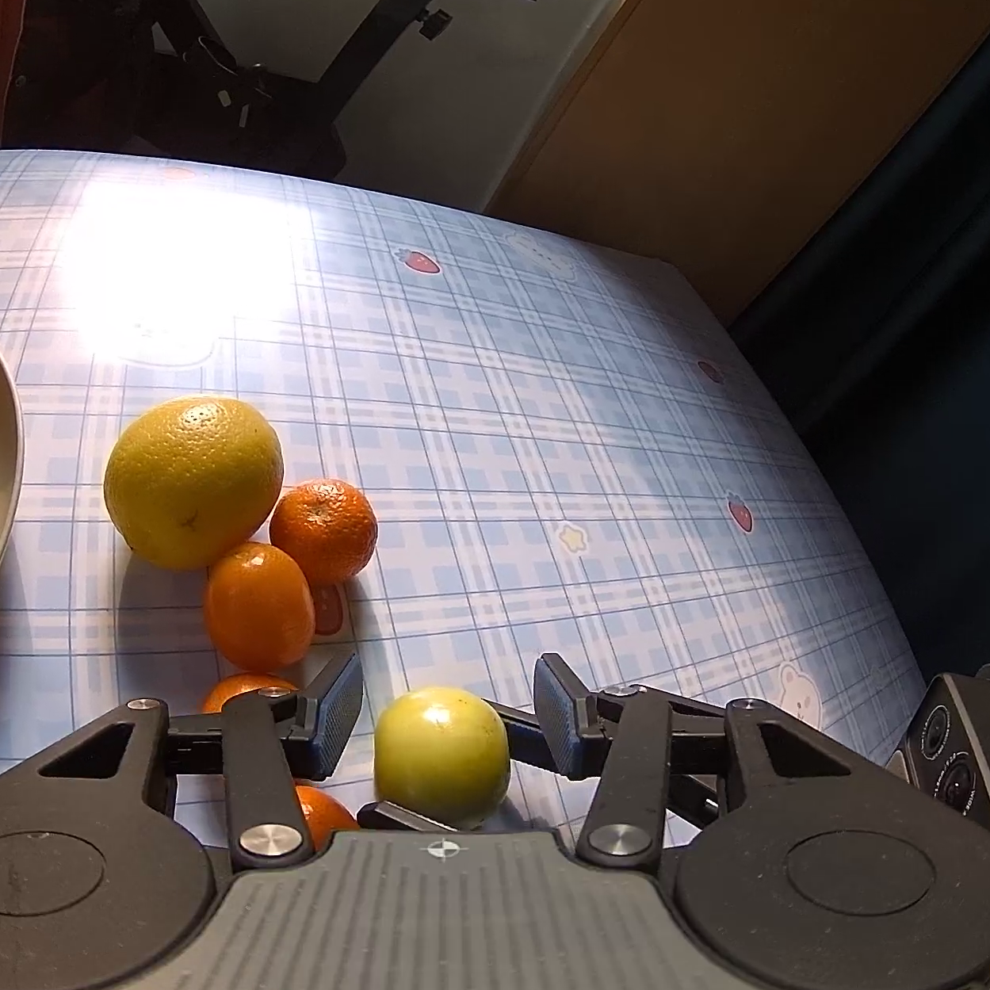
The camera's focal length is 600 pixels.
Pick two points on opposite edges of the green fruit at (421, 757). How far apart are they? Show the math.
Real size ≈ 3.4 cm
Opposite edges: (374, 757), (509, 757)
Size in the image = 509 - 374 = 135 px
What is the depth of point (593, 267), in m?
0.464
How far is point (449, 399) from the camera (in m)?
0.286
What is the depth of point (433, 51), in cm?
76.4
